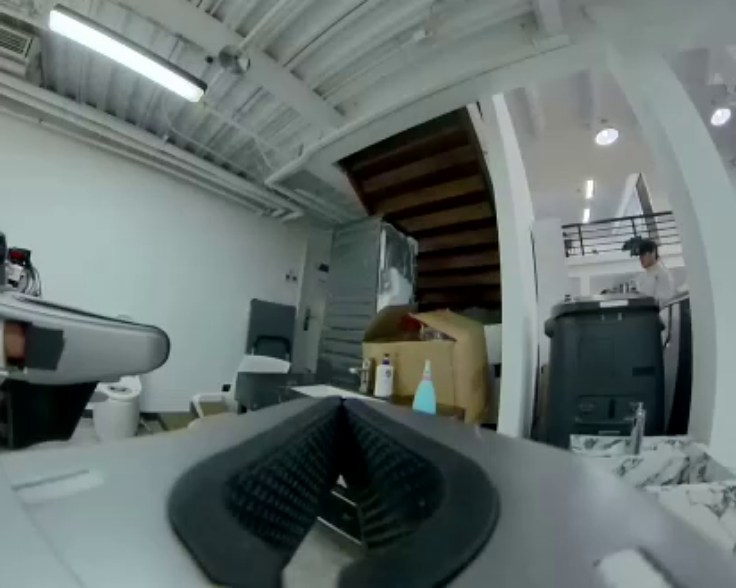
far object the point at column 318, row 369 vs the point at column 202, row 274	point at column 202, row 274
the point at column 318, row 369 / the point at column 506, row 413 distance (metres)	1.31
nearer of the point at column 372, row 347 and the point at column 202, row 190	point at column 372, row 347
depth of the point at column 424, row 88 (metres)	1.44
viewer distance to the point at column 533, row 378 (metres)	1.62
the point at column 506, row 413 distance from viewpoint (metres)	1.17
